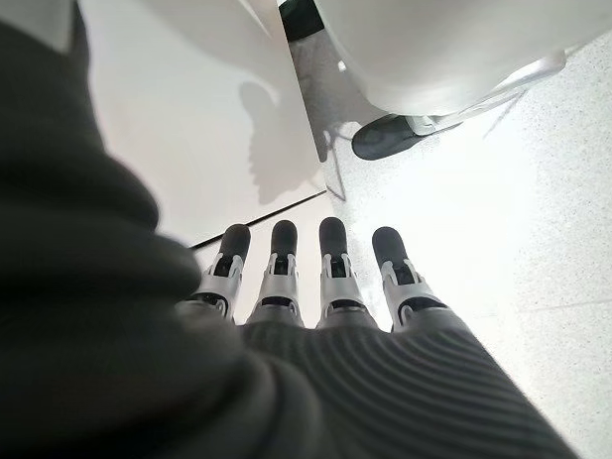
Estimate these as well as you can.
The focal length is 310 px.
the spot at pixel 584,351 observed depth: 542 millimetres.
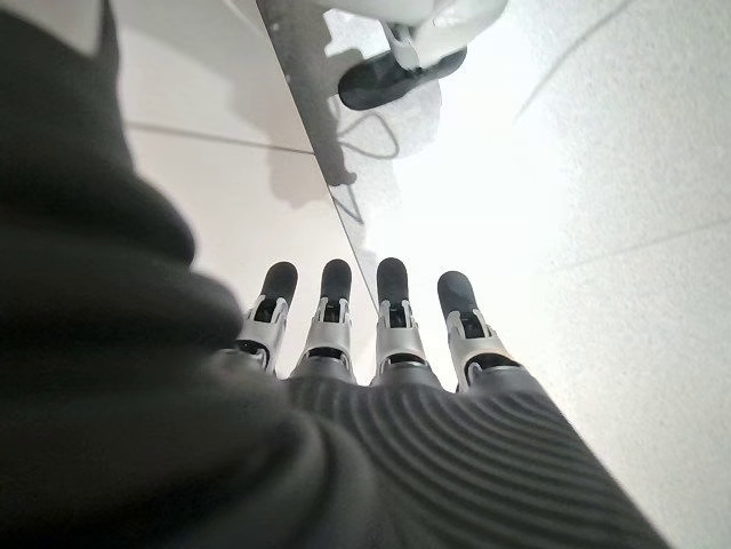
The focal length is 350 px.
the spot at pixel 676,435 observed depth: 557 millimetres.
